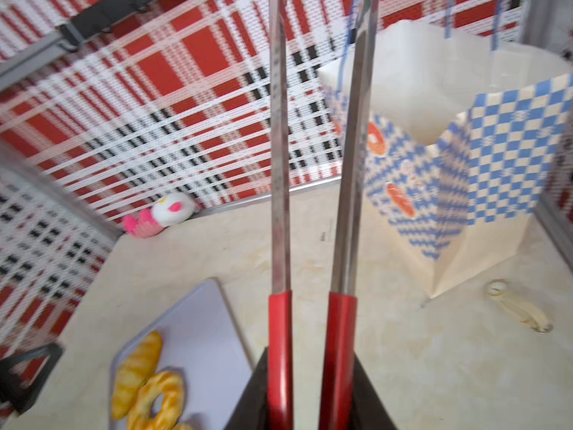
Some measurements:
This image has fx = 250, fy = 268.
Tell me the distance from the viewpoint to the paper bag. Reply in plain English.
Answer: The distance from the camera to the paper bag is 15.4 inches.
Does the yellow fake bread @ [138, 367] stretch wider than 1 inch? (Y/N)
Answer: Y
